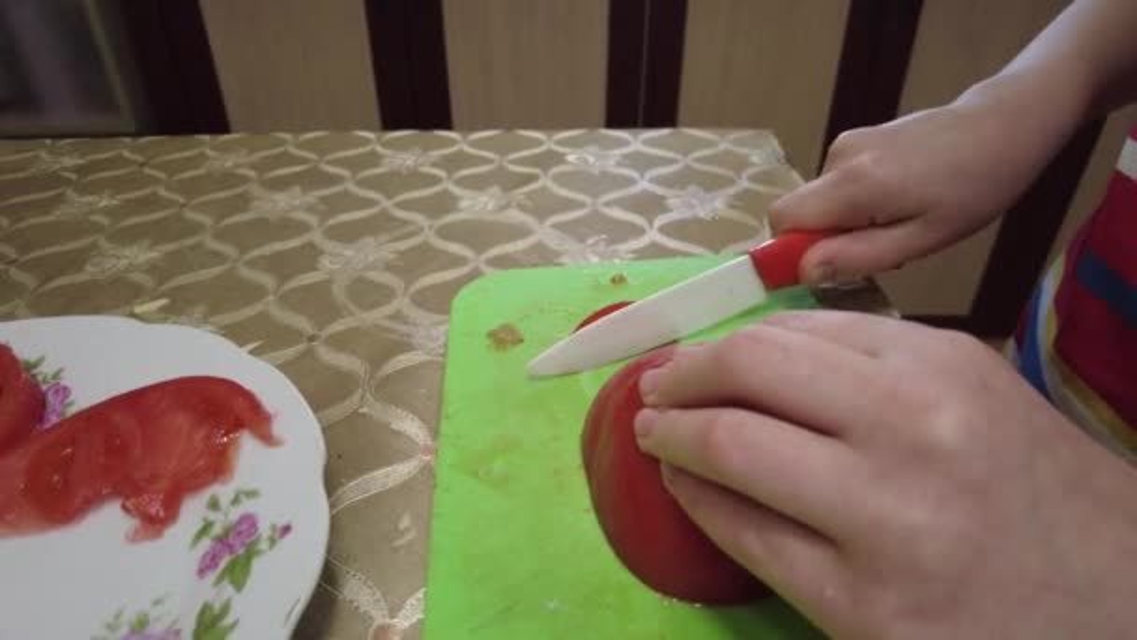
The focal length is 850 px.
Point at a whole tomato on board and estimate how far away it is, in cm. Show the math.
Position in the image: (651, 504)
Opposite edges: (597, 393), (702, 603)
Apparent size = √((702 - 597)² + (603 - 393)²) = 235 px
Physical size ≈ 7.1 cm
Depth = focal length · physical size / apparent size = 850 · 7.1 / 235 = 25.7 cm
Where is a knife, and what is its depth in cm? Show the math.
Position in the image: (679, 307)
Opposite edges: (530, 375), (825, 236)
Apparent size = √((825 - 530)² + (375 - 236)²) = 326 px
Physical size ≈ 12.3 cm
Depth = focal length · physical size / apparent size = 850 · 12.3 / 326 = 32.1 cm
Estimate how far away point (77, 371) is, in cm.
31.1
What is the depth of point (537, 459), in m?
0.296
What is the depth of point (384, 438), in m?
0.317
